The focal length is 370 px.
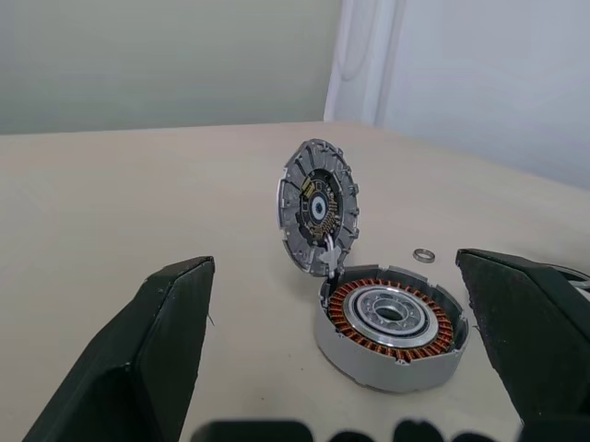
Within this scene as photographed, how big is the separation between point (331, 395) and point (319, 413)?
13mm

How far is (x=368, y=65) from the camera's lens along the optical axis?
982 mm

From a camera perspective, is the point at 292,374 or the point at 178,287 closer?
the point at 178,287

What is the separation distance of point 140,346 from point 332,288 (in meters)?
0.17

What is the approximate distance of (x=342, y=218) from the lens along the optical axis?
240 millimetres

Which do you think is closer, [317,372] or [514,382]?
[514,382]

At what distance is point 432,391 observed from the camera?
19.1 cm

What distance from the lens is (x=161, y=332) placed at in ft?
0.22

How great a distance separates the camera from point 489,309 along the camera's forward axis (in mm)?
88

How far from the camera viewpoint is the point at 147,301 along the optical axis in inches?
2.82

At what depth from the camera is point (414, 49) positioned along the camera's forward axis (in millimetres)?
911

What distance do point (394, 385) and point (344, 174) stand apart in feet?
0.44

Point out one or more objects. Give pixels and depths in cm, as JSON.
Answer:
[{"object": "housing", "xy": [392, 324], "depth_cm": 19.3}]

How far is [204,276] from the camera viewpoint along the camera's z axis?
0.315 ft

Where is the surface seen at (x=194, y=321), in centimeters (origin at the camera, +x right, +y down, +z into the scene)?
(-2.4, 2.3, 8.7)

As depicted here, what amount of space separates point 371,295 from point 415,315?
27 millimetres

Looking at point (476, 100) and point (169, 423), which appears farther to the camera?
point (476, 100)

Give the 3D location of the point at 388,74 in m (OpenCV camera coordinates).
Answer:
(0.249, -0.409, 0.982)
